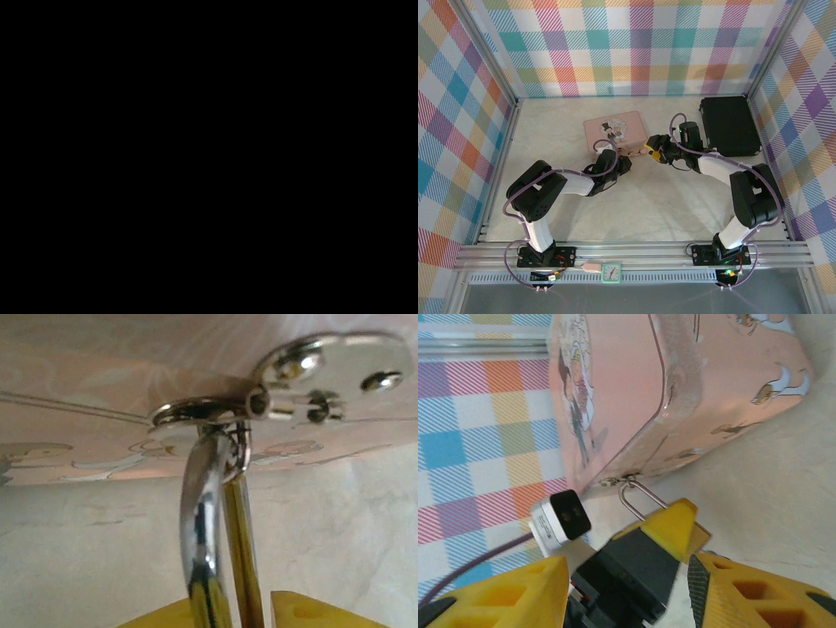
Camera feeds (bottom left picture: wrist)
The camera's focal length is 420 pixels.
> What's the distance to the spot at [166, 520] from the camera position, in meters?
Approx. 0.132 meters
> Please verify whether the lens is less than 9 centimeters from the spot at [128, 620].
No
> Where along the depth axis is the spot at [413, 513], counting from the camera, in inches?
Approx. 9.3 inches
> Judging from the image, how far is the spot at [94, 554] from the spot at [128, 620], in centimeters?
Approx. 2.1 centimeters
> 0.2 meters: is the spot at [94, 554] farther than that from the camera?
No
